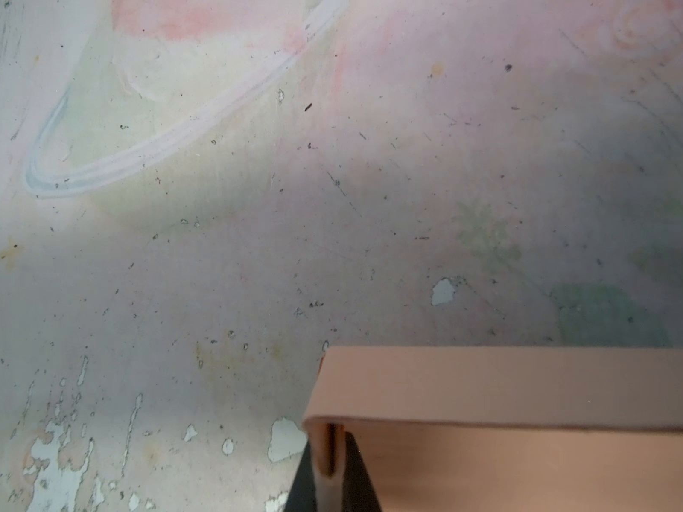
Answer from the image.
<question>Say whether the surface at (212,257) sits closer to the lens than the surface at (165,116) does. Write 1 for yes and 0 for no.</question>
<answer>1</answer>
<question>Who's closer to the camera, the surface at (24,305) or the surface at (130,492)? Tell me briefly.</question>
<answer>The surface at (130,492) is nearer the lens.</answer>
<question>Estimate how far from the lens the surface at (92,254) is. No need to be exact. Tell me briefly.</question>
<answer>It's 18 cm away.</answer>
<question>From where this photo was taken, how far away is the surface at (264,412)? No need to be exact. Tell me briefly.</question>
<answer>Somewhere near 14 cm.</answer>
